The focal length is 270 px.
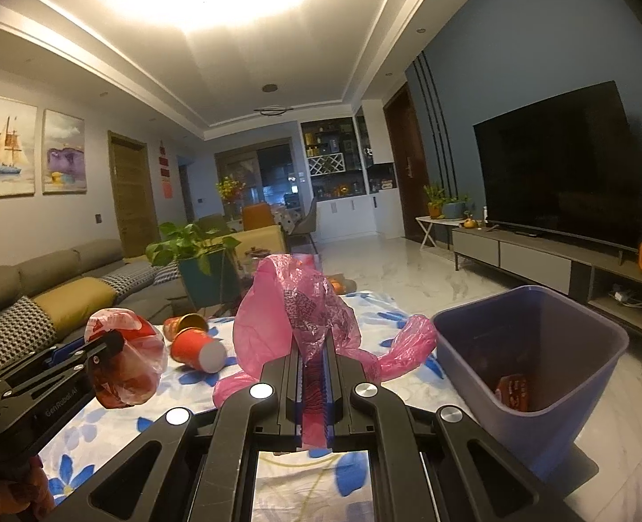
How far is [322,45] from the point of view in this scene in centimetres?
244.0

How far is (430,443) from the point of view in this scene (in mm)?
63

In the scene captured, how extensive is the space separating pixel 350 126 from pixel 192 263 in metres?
4.788

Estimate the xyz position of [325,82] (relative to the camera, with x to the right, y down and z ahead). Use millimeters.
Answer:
(90, -2686, 3493)

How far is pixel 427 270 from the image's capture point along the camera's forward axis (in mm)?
2418

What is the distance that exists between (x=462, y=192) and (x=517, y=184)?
3.355ft

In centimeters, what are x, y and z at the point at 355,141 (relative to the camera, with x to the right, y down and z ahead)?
(63.9, -221.6, 472.1)

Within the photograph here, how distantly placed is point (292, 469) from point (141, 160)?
392.7 cm

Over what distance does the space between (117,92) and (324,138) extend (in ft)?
11.989

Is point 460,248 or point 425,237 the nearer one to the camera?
point 460,248

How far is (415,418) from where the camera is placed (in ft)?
0.231

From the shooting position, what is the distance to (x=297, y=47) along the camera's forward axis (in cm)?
242.0

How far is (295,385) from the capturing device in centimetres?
8.4

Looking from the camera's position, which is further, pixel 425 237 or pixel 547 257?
pixel 425 237

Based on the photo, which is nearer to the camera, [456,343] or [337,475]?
[337,475]

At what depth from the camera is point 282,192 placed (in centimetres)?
496.7

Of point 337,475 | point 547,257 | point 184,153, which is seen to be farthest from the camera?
point 184,153

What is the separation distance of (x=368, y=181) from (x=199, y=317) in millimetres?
4681

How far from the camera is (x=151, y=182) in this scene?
10.196 feet

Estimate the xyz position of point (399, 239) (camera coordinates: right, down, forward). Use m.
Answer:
(1.229, -0.334, 4.149)

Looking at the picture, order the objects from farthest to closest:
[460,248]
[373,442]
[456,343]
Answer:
[460,248] > [456,343] > [373,442]

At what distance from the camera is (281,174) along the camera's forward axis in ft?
16.071

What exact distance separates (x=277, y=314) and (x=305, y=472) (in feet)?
0.524
